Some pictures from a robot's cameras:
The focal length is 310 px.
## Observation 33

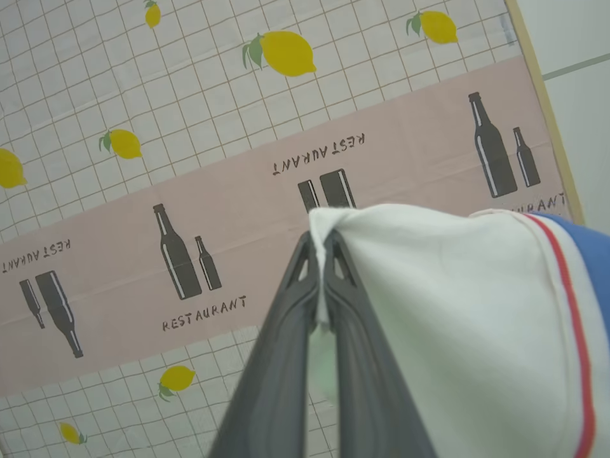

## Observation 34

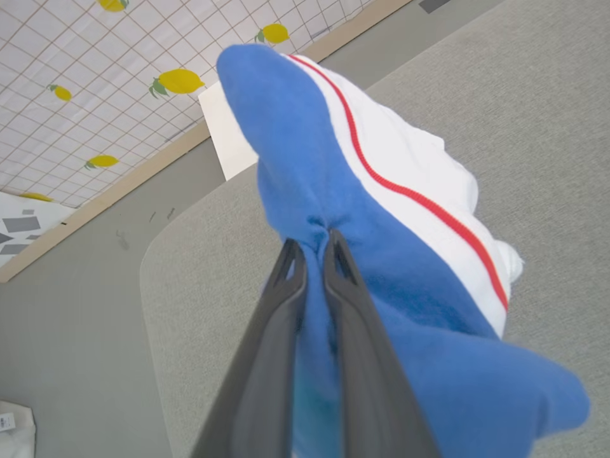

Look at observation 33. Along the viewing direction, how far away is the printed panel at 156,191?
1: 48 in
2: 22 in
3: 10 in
2

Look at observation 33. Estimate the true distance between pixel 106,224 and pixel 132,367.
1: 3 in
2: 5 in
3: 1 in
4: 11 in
4

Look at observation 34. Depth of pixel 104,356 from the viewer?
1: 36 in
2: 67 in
1

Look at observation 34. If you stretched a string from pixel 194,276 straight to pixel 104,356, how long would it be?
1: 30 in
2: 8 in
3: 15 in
1

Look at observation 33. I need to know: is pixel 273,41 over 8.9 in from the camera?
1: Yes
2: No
1

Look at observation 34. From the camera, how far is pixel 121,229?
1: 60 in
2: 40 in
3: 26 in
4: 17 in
2

